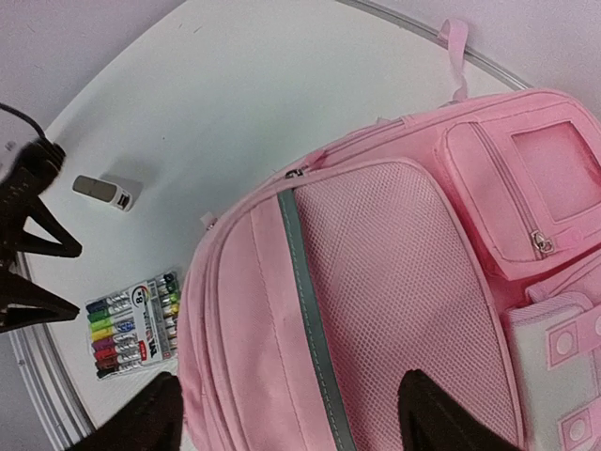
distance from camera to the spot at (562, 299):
0.140 m
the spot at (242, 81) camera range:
0.441 m
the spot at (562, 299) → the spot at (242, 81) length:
0.457 m
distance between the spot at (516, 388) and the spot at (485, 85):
0.378 m
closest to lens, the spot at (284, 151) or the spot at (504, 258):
The spot at (504, 258)
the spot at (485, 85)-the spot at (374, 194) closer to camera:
The spot at (374, 194)
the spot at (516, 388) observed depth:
0.133 m
